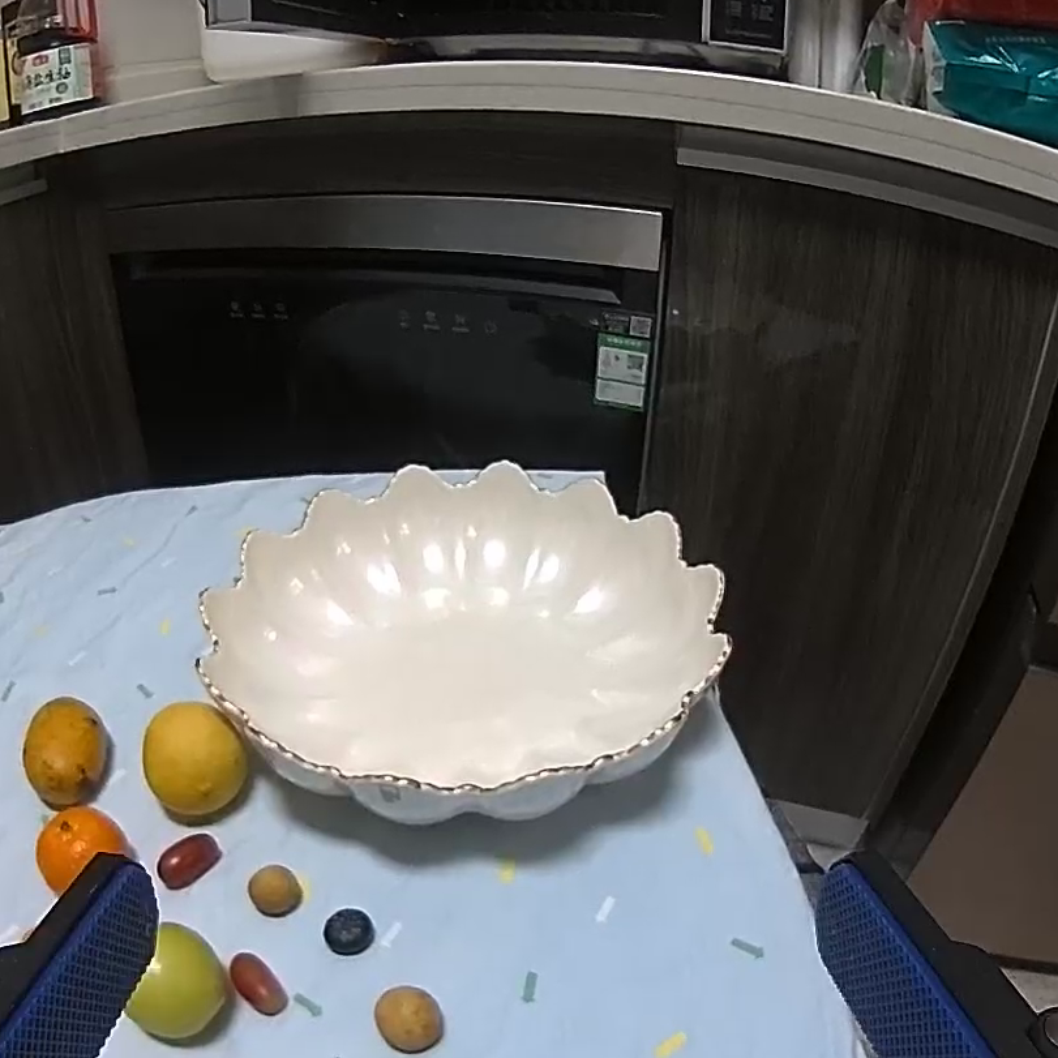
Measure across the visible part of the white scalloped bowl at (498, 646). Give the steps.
True size: about 26.9 cm
Edges: (203, 655), (715, 632)
Apparent size = sqrt((715 - 203)^2 + (655 - 632)^2) = 513 px
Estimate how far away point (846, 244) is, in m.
0.517
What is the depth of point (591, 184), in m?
0.562
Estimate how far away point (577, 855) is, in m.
0.370
